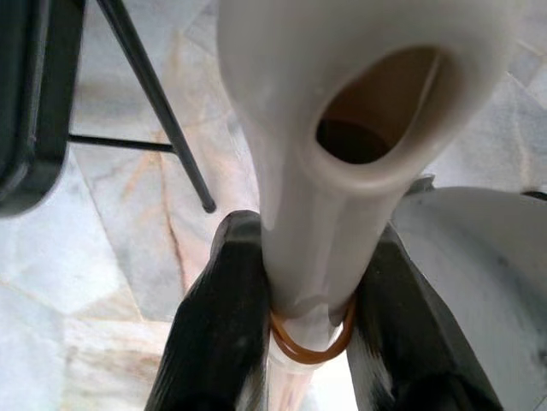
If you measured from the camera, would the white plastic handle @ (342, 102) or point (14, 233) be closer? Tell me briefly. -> Looks like the white plastic handle @ (342, 102).
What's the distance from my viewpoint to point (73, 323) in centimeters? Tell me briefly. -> It's roughly 78.0 centimeters from the lens.
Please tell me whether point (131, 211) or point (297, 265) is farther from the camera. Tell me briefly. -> Point (131, 211), by depth.
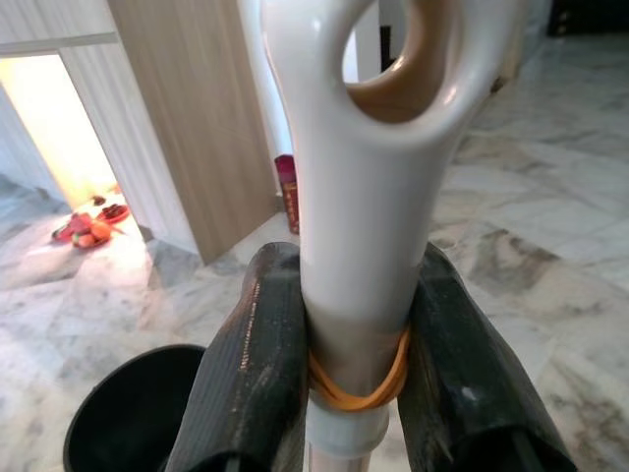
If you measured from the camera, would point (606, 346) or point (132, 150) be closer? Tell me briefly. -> Looks like point (606, 346).
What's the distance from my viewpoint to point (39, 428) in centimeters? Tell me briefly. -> It's roughly 100.1 centimeters from the lens.
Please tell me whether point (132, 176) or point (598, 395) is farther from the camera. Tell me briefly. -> Point (132, 176), by depth.
